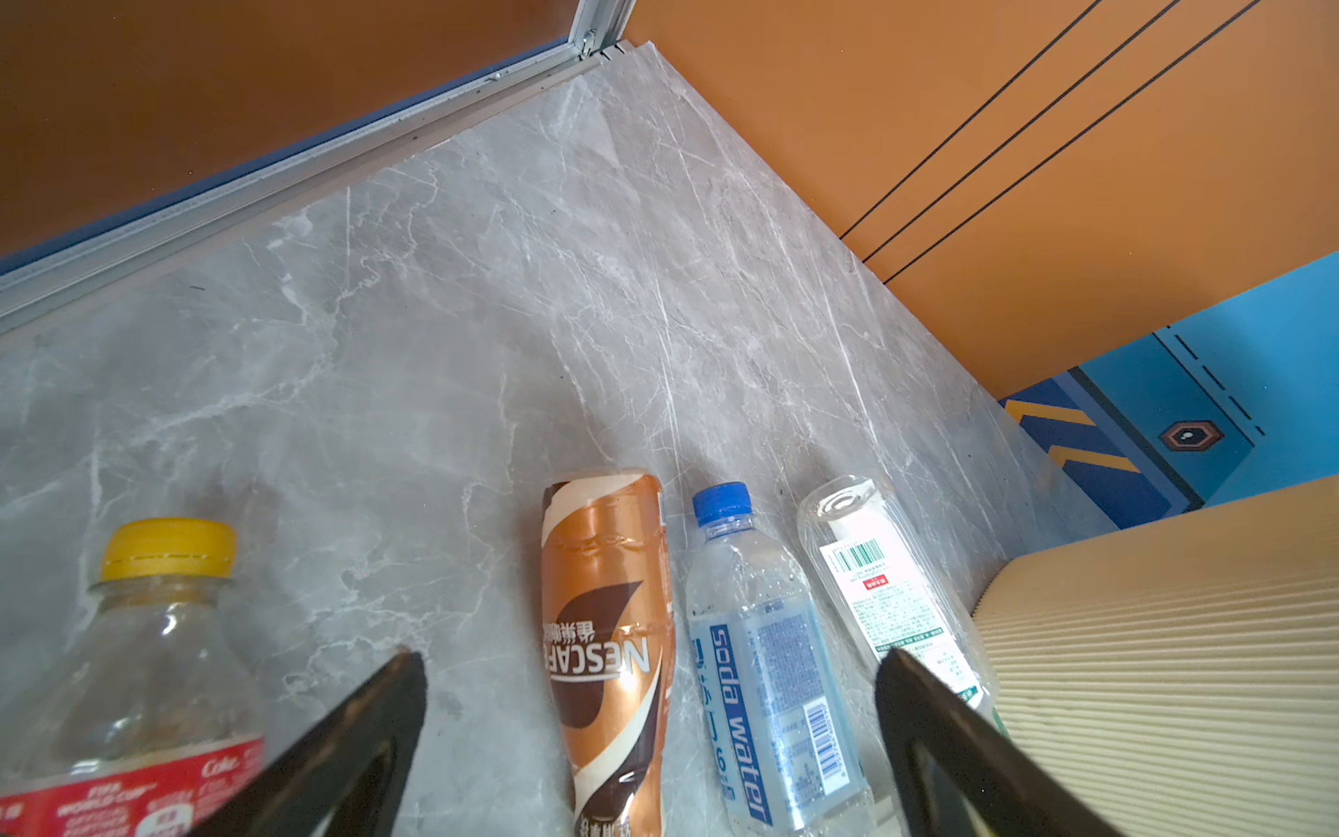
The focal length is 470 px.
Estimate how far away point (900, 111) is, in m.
0.447
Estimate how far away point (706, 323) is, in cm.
36.4
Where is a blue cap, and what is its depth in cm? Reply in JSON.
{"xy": [722, 501], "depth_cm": 25.5}
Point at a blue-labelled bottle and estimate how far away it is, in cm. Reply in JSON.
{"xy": [778, 727], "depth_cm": 20.5}
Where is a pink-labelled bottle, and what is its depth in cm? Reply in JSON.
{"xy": [132, 739], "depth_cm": 11.8}
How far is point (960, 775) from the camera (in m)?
0.073
